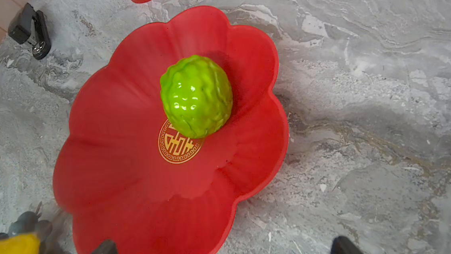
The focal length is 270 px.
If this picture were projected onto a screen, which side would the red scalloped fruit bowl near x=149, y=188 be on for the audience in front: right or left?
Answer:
Left
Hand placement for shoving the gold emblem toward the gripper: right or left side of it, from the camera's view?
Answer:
Left
